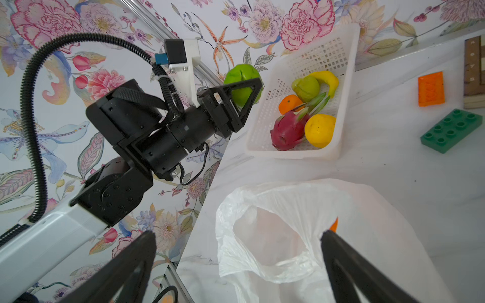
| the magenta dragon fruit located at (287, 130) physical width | 8.0 centimetres |
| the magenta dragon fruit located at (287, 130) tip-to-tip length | 12.0 centimetres |
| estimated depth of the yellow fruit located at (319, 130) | 37.5 centimetres |
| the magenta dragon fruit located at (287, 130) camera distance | 43.8 centimetres |
